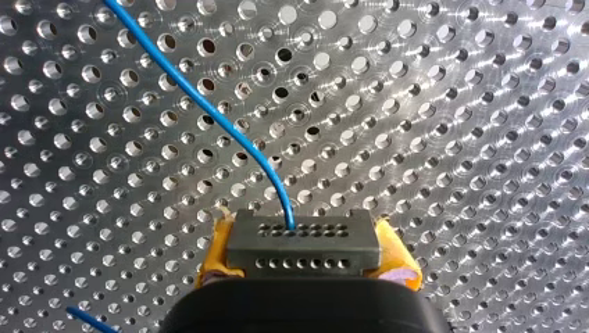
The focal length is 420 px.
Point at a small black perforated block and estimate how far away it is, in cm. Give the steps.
Location: (329, 249)
Endpoints: (228, 243), (378, 243)
Apparent size = 378 - 228 = 150 px
Actual size ≈ 4.3 cm
Distance = focal length * actual size / apparent size = 420 * 4.3 / 150 = 12.0 cm
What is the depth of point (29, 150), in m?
0.239
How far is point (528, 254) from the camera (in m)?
0.270
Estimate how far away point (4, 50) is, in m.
0.216
